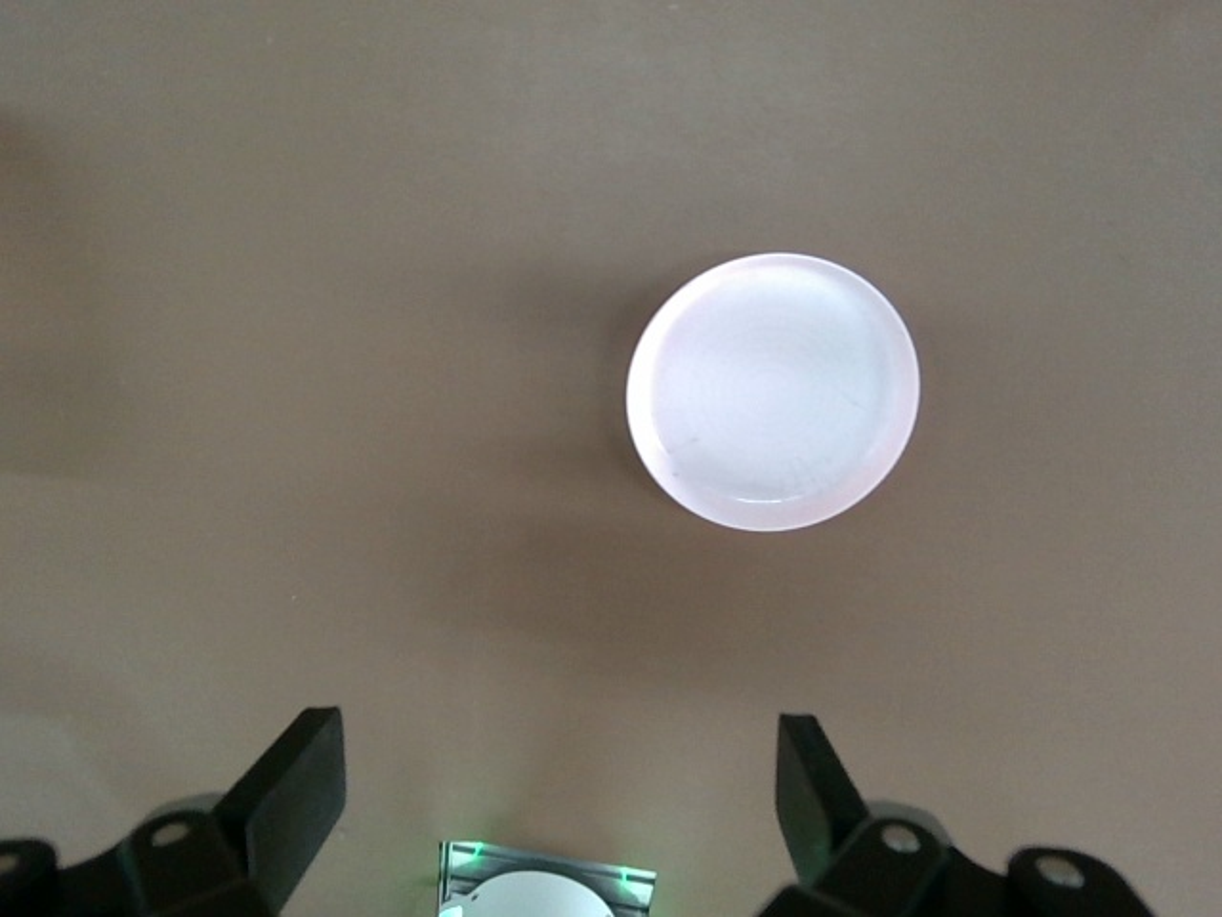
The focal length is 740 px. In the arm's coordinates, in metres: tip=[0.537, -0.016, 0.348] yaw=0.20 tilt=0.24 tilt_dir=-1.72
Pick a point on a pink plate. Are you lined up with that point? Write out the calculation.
Pink plate: at (772, 394)
Going straight down, the gripper lands at: (636, 380)
Error right in the image ≈ 0.089 m
Error up in the image ≈ -0.012 m
Image right, in the arm's axes = (cos(yaw), sin(yaw)) = (cos(0.20), sin(0.20)) = (0.980, 0.199)
Image up, in the arm's axes = (-sin(yaw), cos(yaw)) = (-0.199, 0.980)
Move = error right × image right + error up × image up = 0.089 × (0.980, 0.199) + (-0.012) × (-0.199, 0.980) = (0.090, 0.006) m
New position = tip + move = (0.537, -0.016) + (0.090, 0.006) = (0.627, -0.010) m
Distance to move = √(0.090² + 0.006²) = 0.090 m
Lined up (within 0.02 m)? 0.090 ≥ 0.02, so no
